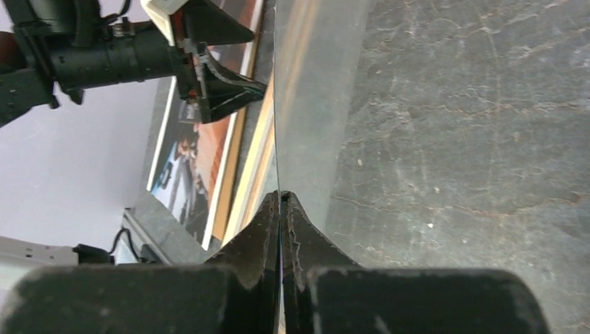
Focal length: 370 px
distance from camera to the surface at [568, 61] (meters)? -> 0.20 m or so.
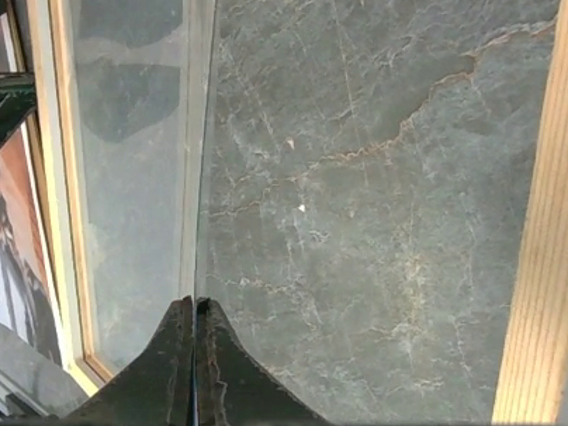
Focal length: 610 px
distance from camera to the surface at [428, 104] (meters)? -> 0.18 m or so.
